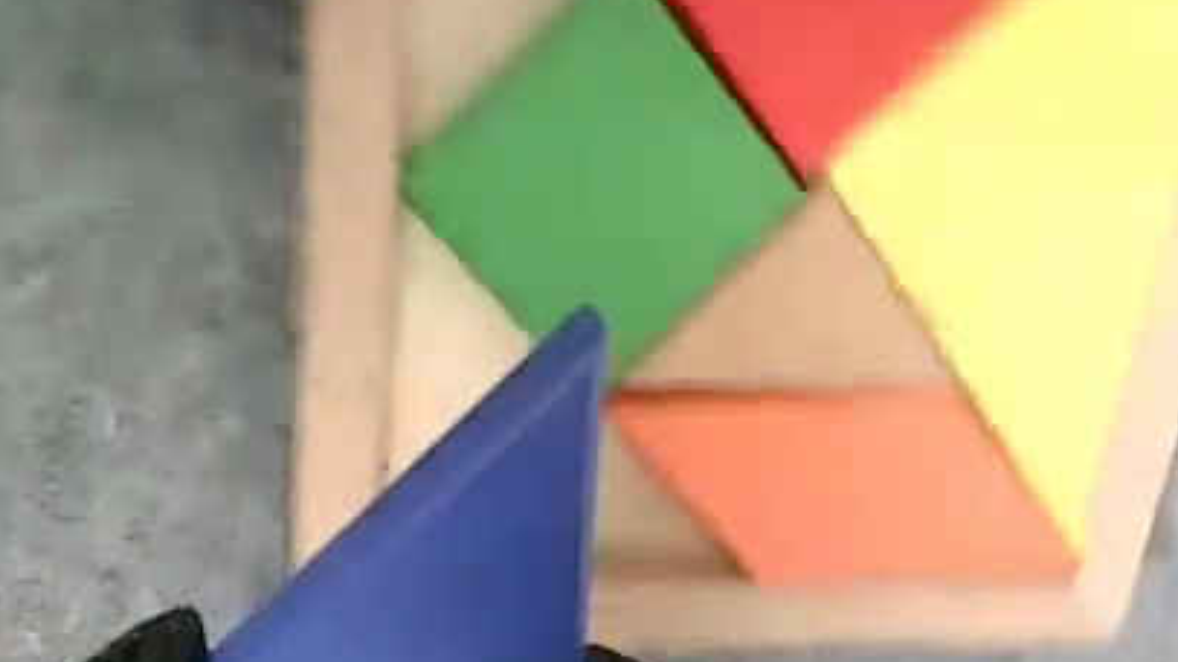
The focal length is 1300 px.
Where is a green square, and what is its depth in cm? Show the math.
Pixel: (604, 166)
Edges: (488, 288), (712, 74)
Apparent size = √((712 − 488)² + (288 − 74)²) = 310 px
Real size ≈ 3.6 cm
Distance from the camera = focal length × real size / apparent size = 1300 × 3.6 / 310 = 15.1 cm
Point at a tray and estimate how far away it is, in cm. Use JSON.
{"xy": [349, 210], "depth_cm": 15.2}
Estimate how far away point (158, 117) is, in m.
0.153
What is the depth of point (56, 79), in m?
0.150
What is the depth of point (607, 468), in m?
0.173
